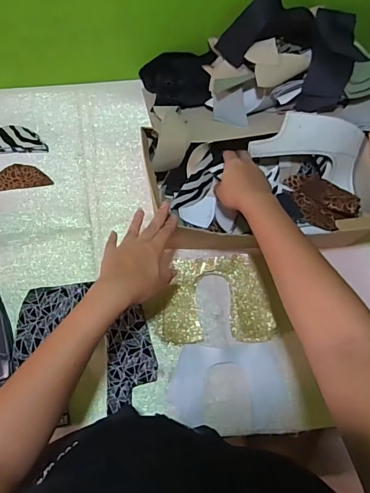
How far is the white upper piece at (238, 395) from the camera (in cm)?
56.9
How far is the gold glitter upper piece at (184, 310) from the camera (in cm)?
60.2
